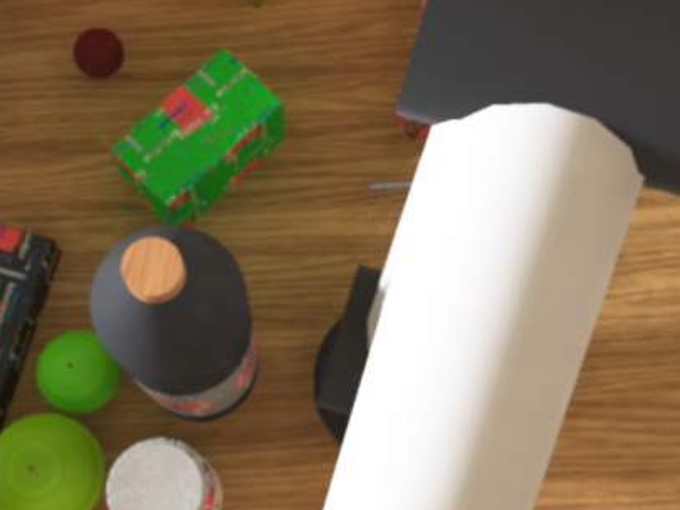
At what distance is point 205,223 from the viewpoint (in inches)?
34.00

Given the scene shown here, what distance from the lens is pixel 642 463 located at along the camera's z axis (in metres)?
0.832

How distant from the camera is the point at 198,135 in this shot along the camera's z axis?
0.801m

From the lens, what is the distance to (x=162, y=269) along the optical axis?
21.04 inches

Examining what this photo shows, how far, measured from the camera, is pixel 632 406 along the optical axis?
84.3cm

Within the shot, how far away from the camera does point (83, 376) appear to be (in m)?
0.774

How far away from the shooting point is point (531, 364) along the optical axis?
1.210 ft

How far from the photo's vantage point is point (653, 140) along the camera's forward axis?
0.355 metres

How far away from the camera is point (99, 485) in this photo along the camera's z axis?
0.765 metres
